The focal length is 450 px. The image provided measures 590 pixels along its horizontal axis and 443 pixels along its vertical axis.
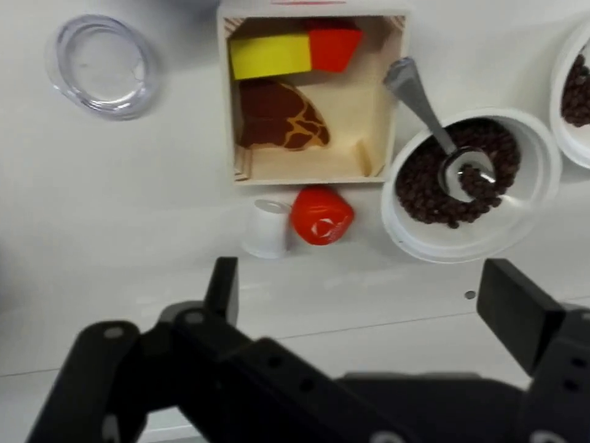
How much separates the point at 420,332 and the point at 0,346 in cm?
51.4

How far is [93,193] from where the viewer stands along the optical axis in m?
0.43

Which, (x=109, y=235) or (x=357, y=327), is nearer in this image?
(x=109, y=235)

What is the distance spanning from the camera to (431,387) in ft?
0.31

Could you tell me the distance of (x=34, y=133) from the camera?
388mm

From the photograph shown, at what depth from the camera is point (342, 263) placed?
50.4 centimetres

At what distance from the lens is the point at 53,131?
0.39 metres

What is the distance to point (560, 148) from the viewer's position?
39.7 cm

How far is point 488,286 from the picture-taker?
0.16m

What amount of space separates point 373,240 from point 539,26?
24.0 cm

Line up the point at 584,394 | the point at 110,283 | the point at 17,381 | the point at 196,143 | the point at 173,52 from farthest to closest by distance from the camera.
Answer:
the point at 17,381 > the point at 110,283 > the point at 196,143 > the point at 173,52 > the point at 584,394

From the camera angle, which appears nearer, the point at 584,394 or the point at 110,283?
the point at 584,394

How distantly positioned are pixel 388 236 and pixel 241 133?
0.20 metres

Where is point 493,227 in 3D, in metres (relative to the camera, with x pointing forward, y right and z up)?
(0.449, 0.192, -0.006)

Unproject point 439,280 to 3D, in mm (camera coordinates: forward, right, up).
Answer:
(530, 167, -69)

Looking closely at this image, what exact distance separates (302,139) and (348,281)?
0.19 metres

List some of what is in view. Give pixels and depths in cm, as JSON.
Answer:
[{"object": "red toy", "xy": [321, 215], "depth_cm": 40.8}]

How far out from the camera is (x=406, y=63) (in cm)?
29.3
